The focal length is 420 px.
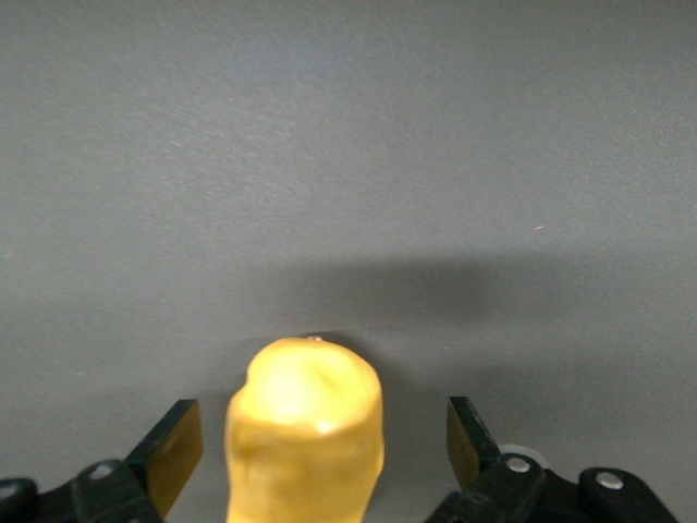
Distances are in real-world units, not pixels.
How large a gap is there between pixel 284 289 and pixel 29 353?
118 mm

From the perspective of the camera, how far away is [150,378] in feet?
0.62

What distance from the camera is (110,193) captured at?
183 millimetres

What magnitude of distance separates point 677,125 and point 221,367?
0.23 metres

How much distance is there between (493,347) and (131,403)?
0.548 ft

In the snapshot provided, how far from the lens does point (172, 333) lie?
0.618 feet

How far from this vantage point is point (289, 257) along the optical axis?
0.19 metres

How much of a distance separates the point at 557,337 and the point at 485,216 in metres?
0.07

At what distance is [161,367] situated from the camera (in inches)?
7.46

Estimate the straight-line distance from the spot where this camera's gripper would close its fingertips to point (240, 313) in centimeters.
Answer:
6.2

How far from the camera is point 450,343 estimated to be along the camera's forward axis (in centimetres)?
19.1

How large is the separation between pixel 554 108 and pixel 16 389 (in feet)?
0.89

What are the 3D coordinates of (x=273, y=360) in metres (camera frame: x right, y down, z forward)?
(-0.029, 0.034, 0.155)

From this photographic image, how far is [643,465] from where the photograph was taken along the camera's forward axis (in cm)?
19.8

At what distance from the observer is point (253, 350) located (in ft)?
0.62

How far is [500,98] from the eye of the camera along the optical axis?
0.18 m

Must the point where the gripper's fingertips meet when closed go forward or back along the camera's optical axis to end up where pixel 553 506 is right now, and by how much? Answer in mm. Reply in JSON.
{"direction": "back", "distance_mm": 66}

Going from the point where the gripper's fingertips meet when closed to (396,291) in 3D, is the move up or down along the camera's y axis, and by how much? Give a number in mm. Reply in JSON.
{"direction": "up", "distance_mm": 51}

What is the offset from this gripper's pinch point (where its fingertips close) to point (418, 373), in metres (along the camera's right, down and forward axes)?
(0.041, -0.014, 0.028)

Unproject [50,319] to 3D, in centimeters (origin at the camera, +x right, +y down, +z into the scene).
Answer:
(-13.4, 2.4, 18.7)

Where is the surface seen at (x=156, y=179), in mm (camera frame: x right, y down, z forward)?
(-85, -38, 182)

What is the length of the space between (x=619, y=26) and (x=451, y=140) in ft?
0.28
